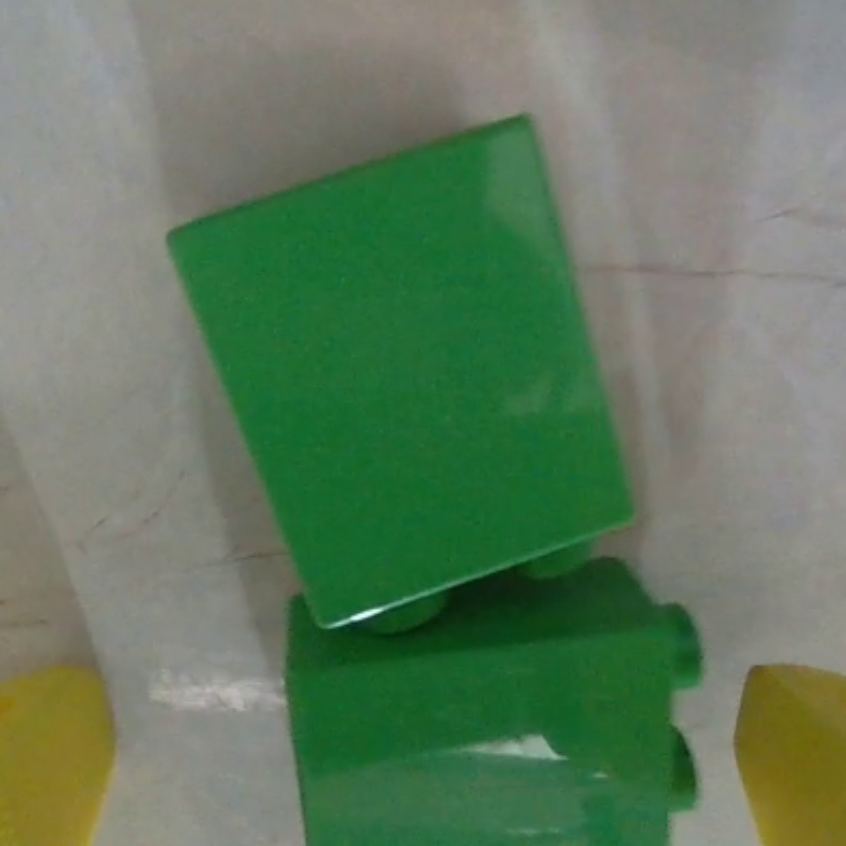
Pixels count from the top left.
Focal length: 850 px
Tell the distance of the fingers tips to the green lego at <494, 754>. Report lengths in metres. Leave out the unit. 0.012
